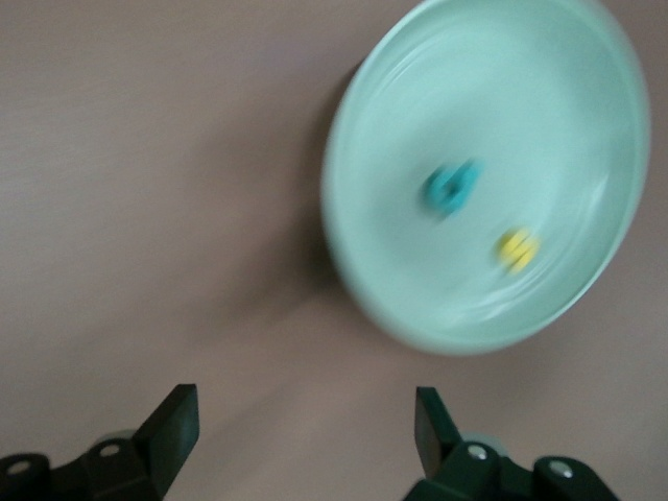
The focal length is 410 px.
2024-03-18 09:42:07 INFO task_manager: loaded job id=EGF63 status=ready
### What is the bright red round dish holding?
The dish is pale green, not red; it holds two small pieces, one blue and one yellow.

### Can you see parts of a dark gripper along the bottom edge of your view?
Yes, two dark gripper fingers show at the bottom.

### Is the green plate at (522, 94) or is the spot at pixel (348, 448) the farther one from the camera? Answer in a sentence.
Between the green plate at (522, 94) and the spot at pixel (348, 448), the one lying at greater depth is the spot at pixel (348, 448).

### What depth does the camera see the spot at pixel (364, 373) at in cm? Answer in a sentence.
The camera sees the spot at pixel (364, 373) at a depth of 26 cm.

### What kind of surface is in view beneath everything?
A plain, pinkish-brown flat surface

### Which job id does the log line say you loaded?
EGF63

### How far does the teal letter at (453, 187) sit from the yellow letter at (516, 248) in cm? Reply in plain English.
Straight-line distance, the yellow letter at (516, 248) to the teal letter at (453, 187): 6 cm.

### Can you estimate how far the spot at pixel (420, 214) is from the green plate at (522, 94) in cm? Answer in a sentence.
The segment joining the green plate at (522, 94) and the spot at pixel (420, 214) has a length of 9 cm.

